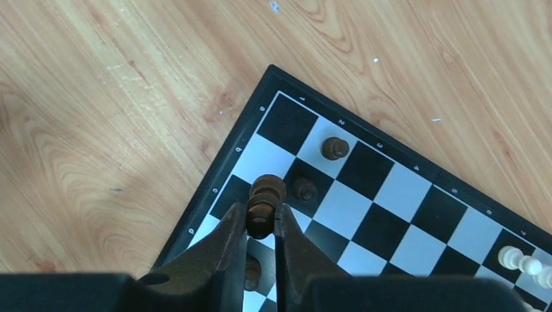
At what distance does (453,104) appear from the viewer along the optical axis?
0.27 metres

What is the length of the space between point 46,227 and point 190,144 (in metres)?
0.12

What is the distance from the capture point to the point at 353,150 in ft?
0.82

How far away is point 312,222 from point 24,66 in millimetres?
224

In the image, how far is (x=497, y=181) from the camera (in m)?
0.28

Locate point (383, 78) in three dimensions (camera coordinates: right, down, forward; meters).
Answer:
(0.079, -0.057, 0.267)

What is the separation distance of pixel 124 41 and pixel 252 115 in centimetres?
10.4

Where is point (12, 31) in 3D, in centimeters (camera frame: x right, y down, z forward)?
(-17.8, -8.5, 24.4)

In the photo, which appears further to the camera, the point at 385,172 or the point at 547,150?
the point at 547,150

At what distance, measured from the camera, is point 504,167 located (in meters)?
0.28

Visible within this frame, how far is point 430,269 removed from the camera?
257mm

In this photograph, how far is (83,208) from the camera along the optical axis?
252mm

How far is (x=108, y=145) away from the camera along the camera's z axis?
25.2 cm

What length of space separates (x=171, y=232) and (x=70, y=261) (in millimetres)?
73

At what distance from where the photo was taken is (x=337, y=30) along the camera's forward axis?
0.861 feet

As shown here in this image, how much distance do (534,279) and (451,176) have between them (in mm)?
101

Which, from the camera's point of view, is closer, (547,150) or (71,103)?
(71,103)

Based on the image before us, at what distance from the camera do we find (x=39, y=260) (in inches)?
9.86

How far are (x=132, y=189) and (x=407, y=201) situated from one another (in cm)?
19.5

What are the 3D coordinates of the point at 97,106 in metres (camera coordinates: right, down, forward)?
(-0.124, -0.034, 0.250)

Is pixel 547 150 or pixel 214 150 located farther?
pixel 547 150
